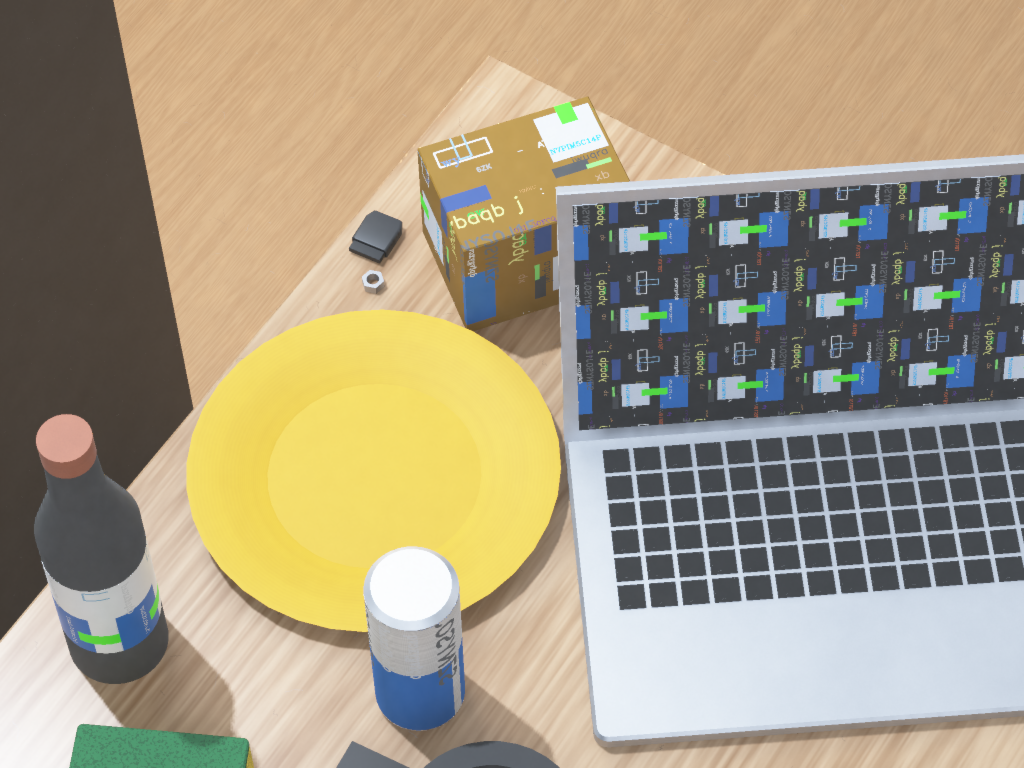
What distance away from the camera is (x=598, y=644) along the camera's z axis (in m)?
1.741

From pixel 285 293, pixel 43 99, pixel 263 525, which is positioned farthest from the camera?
pixel 285 293

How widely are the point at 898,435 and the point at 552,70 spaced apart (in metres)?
1.345

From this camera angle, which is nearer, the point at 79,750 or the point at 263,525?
the point at 79,750

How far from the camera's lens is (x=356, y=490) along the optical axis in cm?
180.9

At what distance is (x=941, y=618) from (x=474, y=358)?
33.5 cm

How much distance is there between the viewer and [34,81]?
222.0cm

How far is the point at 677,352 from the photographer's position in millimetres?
1777

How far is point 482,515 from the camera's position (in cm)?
179.5

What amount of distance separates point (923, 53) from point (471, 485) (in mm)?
1431

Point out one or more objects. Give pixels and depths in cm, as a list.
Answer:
- laptop (796,447): 181.1 cm
- plug (376,236): 190.6 cm

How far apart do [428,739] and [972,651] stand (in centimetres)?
32.5

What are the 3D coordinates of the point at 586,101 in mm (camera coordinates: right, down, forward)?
(47, -178, 1858)

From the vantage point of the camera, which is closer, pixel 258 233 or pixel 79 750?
pixel 79 750

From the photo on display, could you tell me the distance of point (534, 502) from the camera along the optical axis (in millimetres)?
1792

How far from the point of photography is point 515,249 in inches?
71.50

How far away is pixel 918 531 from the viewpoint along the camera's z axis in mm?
1778

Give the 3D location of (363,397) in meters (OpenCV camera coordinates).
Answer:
(-0.093, 0.008, 1.845)
